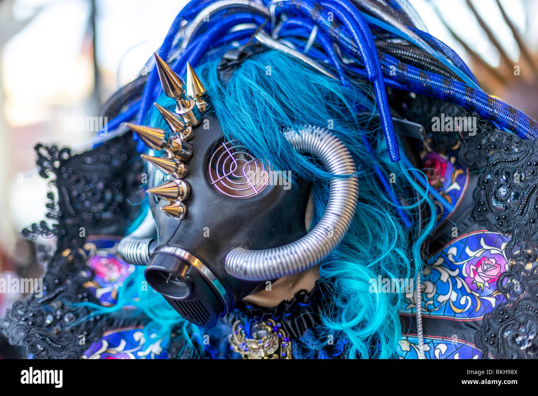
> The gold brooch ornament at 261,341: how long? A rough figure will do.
Approximately 8 centimetres.
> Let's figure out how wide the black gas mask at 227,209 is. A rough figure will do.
Approximately 21 centimetres.
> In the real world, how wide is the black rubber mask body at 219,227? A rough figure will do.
Approximately 19 centimetres.
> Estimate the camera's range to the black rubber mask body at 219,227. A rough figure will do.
Approximately 55 centimetres.
